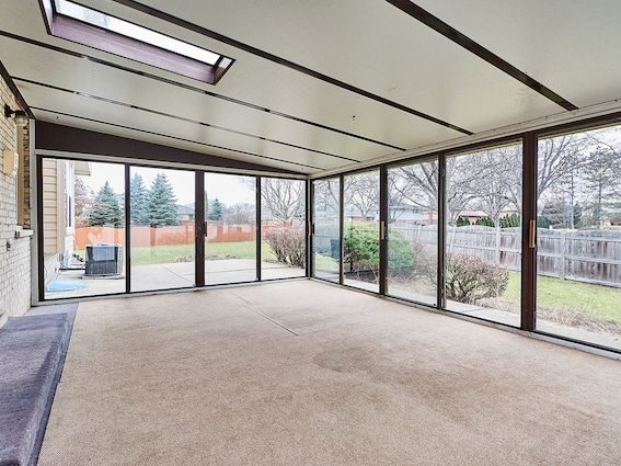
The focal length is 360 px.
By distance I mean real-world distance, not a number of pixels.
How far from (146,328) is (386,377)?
2802 millimetres

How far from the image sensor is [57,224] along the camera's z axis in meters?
5.62

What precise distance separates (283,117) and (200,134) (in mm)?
1635

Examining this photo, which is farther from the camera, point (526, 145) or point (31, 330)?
point (526, 145)

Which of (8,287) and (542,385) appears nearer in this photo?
(542,385)

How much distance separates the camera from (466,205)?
183 inches

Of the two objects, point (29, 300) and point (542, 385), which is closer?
point (542, 385)

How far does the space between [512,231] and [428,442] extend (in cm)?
301

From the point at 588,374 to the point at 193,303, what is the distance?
4.76m

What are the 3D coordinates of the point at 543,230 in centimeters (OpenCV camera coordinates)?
(250, -2, 381)

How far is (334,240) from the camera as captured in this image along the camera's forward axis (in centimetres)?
723

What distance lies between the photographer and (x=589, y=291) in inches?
139

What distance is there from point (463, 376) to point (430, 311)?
7.07 feet

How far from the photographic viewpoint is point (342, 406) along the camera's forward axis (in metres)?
2.34

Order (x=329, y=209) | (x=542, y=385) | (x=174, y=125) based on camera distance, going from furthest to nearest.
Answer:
(x=329, y=209), (x=174, y=125), (x=542, y=385)

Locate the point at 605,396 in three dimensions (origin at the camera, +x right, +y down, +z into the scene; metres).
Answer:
(2.06, 1.14, 2.48)

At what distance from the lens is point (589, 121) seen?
338 cm

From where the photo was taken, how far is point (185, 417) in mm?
2218

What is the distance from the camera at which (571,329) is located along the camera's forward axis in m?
3.65

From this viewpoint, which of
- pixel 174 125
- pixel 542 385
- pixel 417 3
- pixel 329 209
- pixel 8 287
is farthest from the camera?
pixel 329 209

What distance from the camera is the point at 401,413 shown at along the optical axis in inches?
88.4

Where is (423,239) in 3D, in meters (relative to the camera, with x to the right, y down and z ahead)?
(1.66, 0.10, 5.23)

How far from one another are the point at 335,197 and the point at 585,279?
14.5 ft
